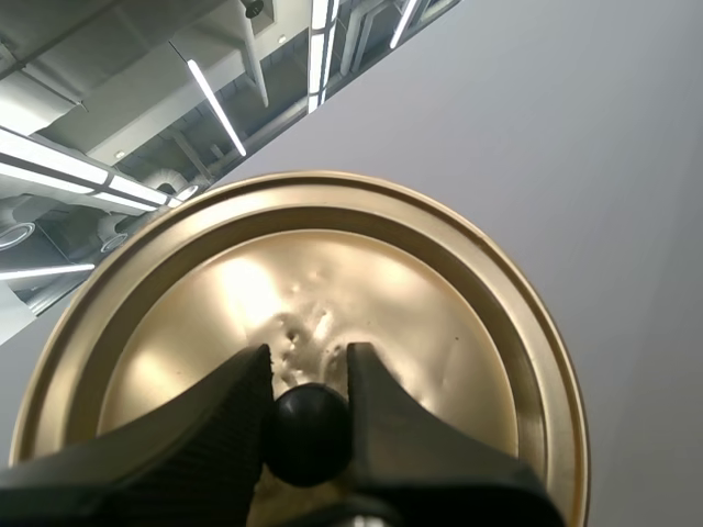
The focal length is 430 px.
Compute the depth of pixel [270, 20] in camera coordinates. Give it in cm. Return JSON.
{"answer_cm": 322.1}
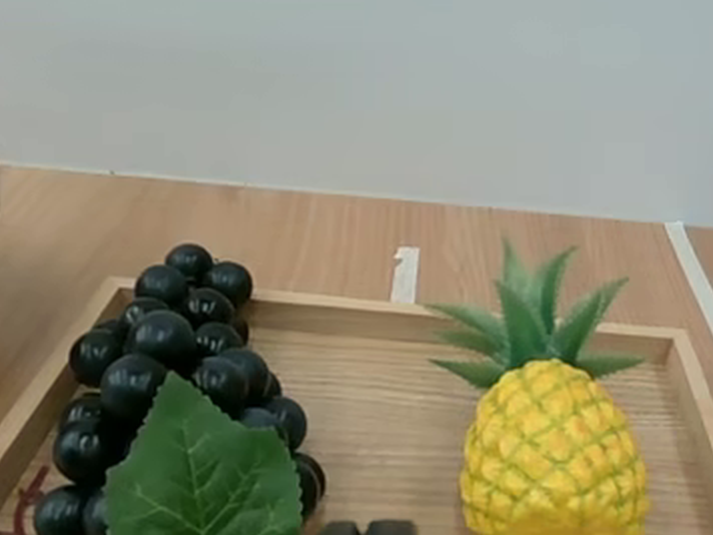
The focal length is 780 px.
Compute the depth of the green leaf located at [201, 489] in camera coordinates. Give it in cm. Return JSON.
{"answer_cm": 21.9}
